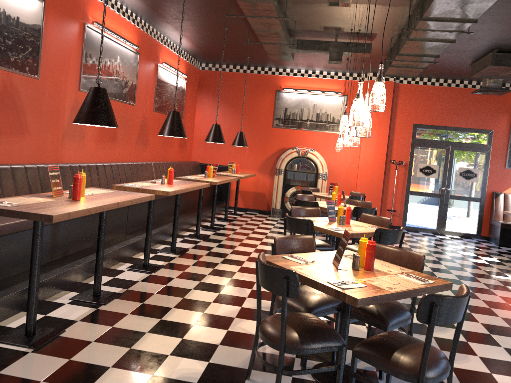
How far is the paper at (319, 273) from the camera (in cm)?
292.8
